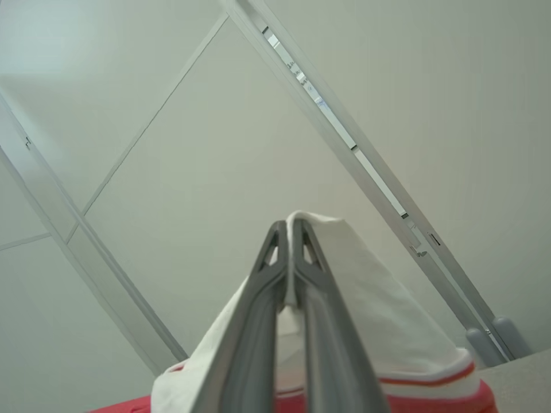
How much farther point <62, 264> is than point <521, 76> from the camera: 20 inches.
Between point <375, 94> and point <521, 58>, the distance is 11 inches.
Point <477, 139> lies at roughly 23 inches from the camera.
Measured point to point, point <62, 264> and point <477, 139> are 53 inches apart.
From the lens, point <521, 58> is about 20 inches away.
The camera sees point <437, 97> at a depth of 24 inches.
